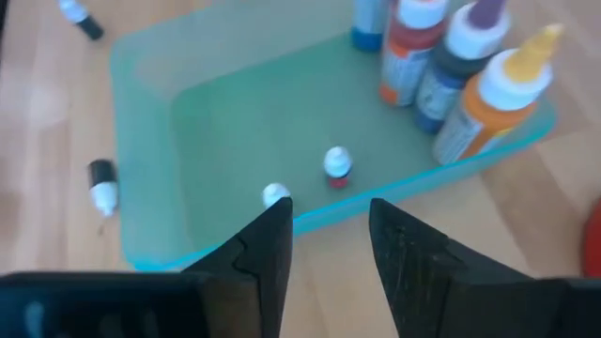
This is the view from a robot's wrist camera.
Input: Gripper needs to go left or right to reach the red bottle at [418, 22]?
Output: Right
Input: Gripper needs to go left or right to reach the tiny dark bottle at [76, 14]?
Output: Left
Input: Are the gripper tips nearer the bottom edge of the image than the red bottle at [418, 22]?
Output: Yes
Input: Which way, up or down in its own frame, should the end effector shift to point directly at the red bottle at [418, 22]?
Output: Up
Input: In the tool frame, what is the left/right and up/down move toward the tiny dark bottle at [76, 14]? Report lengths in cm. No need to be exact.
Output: 24 cm to the left and 10 cm up
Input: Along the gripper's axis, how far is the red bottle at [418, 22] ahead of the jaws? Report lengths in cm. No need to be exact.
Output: Approx. 10 cm
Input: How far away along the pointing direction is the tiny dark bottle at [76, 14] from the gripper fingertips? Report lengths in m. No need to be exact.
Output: Approx. 0.25 m
